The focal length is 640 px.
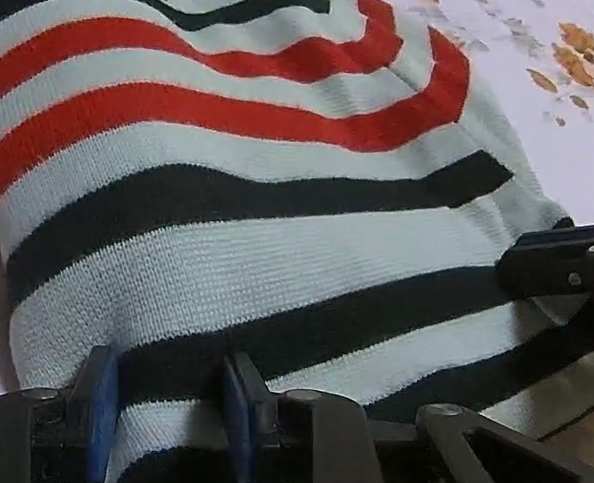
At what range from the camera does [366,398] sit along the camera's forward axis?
0.156 metres

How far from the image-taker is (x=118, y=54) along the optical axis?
0.631 feet

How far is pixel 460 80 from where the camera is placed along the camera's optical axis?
0.274 meters

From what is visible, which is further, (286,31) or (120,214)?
(286,31)

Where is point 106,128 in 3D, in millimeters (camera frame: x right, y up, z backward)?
(-52, 31, -171)

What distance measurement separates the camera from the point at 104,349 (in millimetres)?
131

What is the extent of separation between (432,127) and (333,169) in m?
0.060

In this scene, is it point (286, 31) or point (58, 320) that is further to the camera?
point (286, 31)

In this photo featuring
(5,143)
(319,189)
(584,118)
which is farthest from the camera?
(584,118)

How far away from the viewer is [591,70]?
48.1 cm

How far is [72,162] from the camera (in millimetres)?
164

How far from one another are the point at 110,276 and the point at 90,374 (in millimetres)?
37

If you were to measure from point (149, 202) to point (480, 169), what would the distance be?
0.453 ft

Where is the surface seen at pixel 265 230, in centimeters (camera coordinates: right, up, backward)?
(-0.8, 0.3, -17.3)

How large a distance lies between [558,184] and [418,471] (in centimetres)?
28.0

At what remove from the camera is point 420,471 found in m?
0.095

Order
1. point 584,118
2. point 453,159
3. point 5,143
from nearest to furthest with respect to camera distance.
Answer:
1. point 5,143
2. point 453,159
3. point 584,118

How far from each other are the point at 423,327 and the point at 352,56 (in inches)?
5.18

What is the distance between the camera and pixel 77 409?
0.331 ft

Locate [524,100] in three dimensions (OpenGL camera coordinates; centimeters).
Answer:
(15.1, 8.9, -39.6)

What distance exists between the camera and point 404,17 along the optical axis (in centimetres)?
31.1

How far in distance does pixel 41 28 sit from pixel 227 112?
0.069 meters
